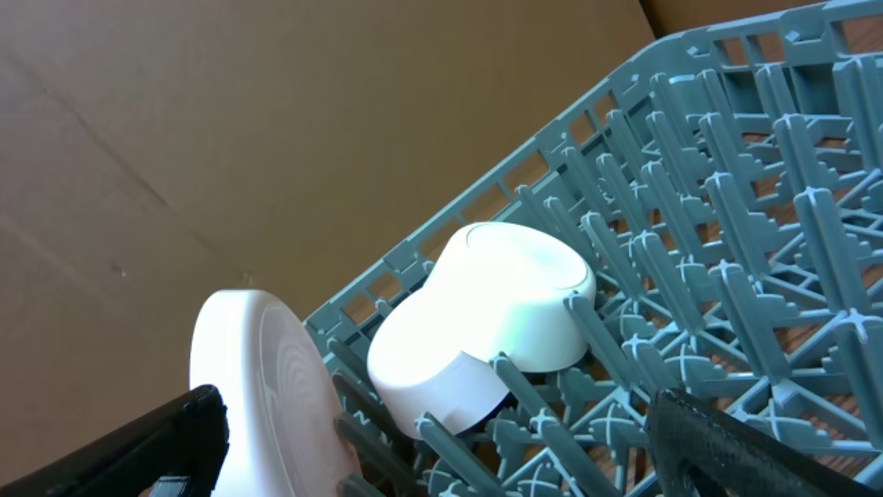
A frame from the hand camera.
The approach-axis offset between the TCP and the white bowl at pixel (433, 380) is 14.0cm.
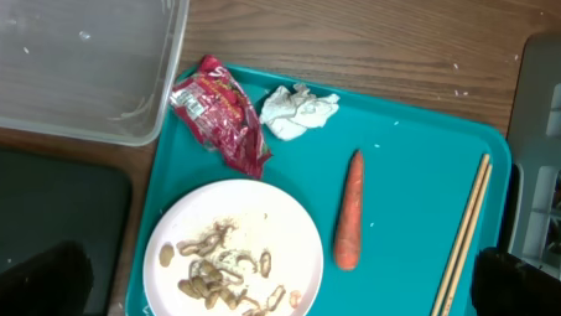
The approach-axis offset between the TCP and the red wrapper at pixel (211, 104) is 30.1cm.
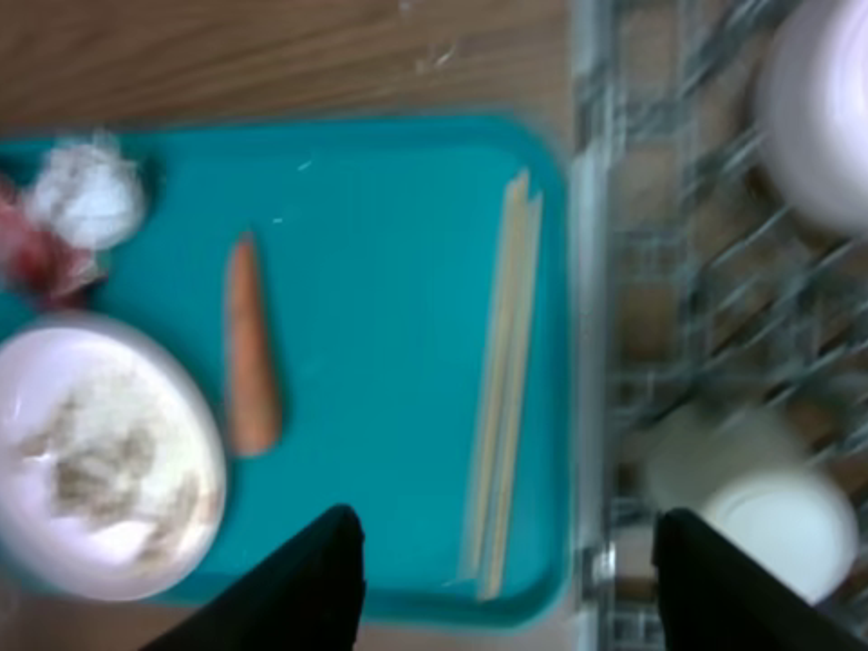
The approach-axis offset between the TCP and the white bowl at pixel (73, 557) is 22.4cm.
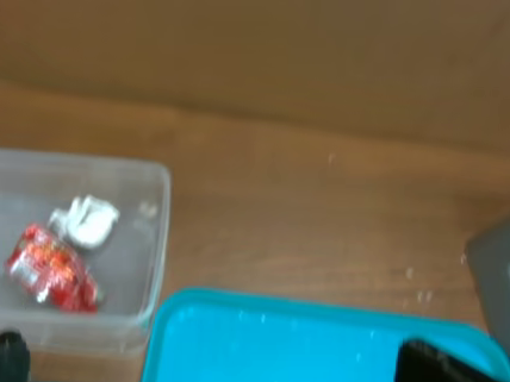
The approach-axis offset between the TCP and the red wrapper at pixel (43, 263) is 30.7cm.
